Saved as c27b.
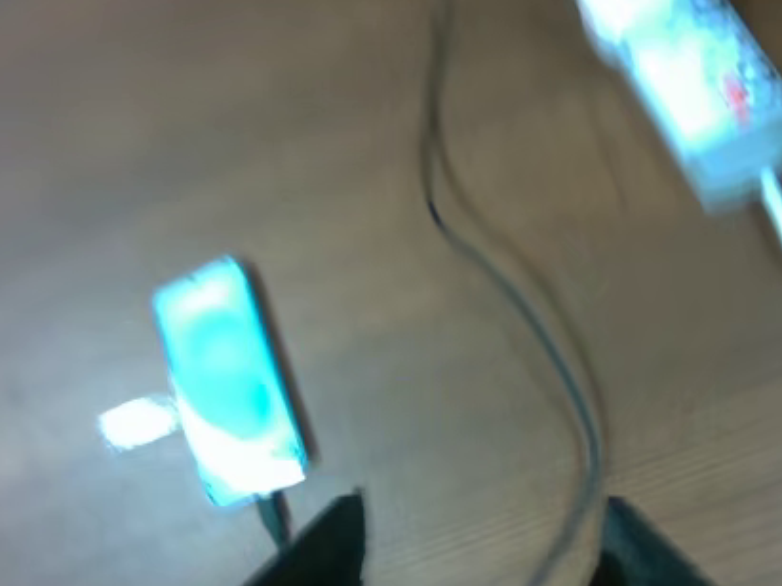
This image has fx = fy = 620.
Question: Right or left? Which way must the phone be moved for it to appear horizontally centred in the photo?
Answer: right

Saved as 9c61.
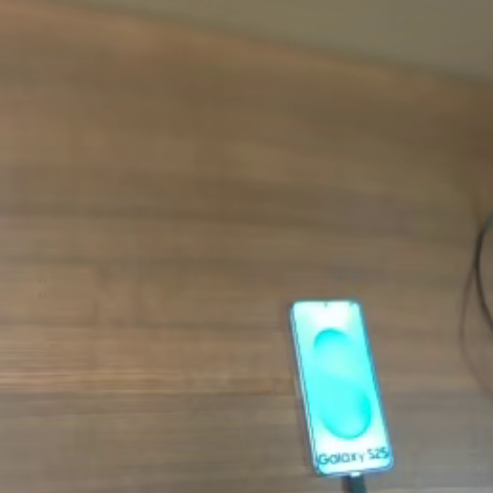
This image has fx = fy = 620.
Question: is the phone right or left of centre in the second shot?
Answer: right

